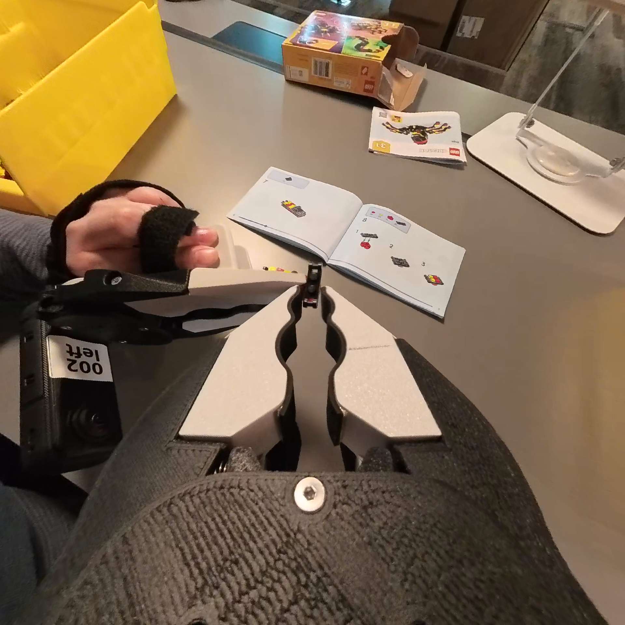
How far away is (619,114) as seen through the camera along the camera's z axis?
185.1 centimetres

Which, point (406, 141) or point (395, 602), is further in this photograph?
point (406, 141)

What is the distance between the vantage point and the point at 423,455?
60 mm

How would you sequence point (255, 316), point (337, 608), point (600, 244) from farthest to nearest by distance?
1. point (600, 244)
2. point (255, 316)
3. point (337, 608)

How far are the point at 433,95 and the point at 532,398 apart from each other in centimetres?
49.7

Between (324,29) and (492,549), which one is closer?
(492,549)

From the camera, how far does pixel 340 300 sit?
119 mm

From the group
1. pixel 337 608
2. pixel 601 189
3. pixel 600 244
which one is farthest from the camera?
pixel 601 189

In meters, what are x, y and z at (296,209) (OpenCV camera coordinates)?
(-0.019, -0.122, 0.310)

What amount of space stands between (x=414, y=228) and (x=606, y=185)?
0.316 meters

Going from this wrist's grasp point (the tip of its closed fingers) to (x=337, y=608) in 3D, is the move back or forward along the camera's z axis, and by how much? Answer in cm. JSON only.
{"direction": "back", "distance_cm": 11.5}

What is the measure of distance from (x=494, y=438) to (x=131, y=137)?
18.29 inches

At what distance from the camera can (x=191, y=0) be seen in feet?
1.735

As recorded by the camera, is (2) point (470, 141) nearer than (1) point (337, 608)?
No

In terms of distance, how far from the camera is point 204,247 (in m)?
0.160

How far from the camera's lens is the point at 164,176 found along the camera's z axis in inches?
12.96

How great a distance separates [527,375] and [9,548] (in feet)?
1.400

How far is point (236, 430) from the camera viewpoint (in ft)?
0.215

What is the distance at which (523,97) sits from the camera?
6.095 feet

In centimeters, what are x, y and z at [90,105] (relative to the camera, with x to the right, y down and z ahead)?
(-22.9, -21.3, 27.0)

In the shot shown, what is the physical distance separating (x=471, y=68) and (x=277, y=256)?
108.70 inches

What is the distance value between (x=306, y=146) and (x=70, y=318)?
34.8 cm

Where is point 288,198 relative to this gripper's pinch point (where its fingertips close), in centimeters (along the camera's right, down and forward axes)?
(-2.8, -12.6, 16.7)

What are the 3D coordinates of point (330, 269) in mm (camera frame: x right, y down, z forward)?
(20, -48, 290)

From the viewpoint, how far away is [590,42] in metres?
2.333

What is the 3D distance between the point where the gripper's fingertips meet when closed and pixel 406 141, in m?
0.359

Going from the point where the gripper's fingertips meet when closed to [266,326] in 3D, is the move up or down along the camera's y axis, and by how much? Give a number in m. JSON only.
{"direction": "down", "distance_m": 0.019}
